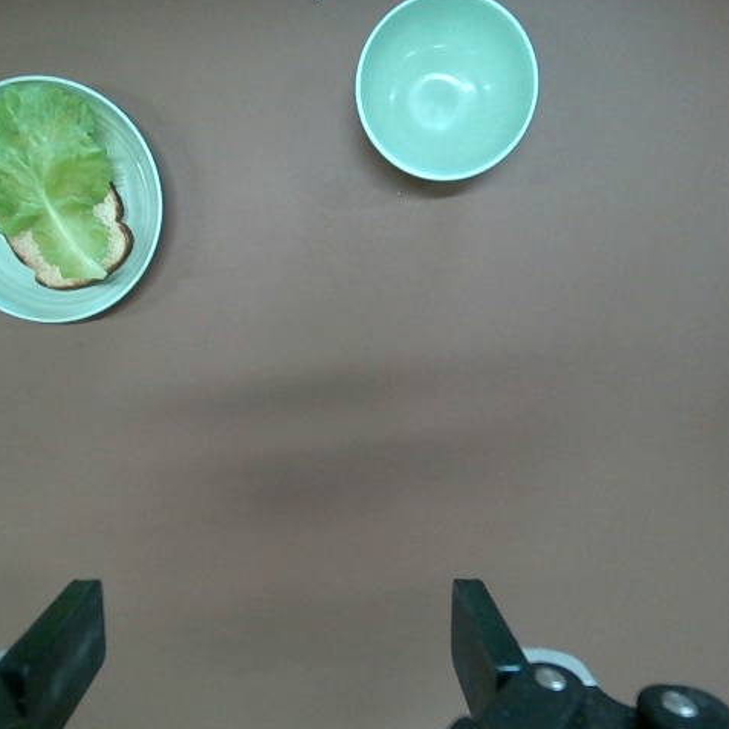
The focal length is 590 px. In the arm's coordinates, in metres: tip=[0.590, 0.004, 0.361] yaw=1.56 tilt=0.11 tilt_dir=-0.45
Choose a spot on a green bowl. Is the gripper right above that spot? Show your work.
Green bowl: at (450, 72)
Going straight down, the gripper lands at: (324, 360)
Gap right in the picture ≈ 0.105 m
Gap up in the picture ≈ 0.233 m
Picture right, in the arm's axes = (cos(yaw), sin(yaw)) = (cos(1.56), sin(1.56)) = (0.011, 1.000)
Picture up, in the arm's axes = (-sin(yaw), cos(yaw)) = (-1.000, 0.011)
Move = gap right × picture right + gap up × picture up = 0.105 × (0.011, 1.000) + 0.233 × (-1.000, 0.011) = (-0.232, 0.108) m
Goal = tip + move = (0.590, 0.004) + (-0.232, 0.108) = (0.358, 0.112) m
Distance to move = √((-0.232)² + 0.108²) = 0.256 m
Lined up (within 0.02 m)? 0.256 ≥ 0.02, so no
